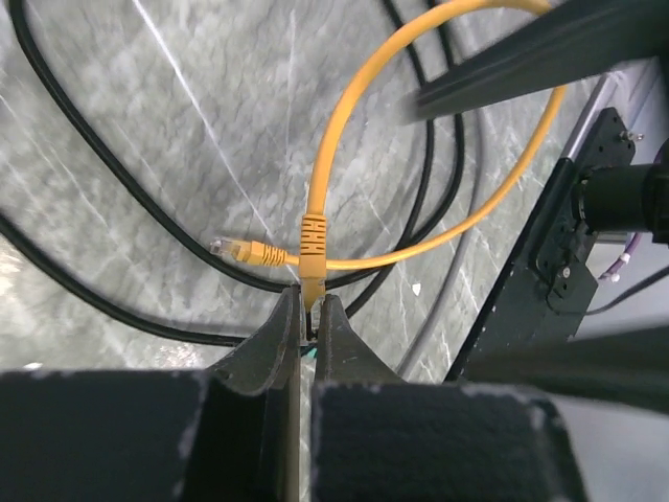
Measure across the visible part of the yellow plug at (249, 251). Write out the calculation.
Physical size ≈ 4.4 cm
Edge pixels: (212, 242), (285, 260)
Apparent size = √((285 − 212)² + (260 − 242)²) = 75 px
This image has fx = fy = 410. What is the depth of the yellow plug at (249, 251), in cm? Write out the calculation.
Depth = focal length × physical size / apparent size = 410 × 4.4 / 75 = 24.1 cm
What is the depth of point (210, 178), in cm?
23.5
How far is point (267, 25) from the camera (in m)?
0.245
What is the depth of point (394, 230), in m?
0.301
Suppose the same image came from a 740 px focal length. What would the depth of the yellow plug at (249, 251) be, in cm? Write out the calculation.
Depth = focal length × physical size / apparent size = 740 × 4.4 / 75 = 43.4 cm
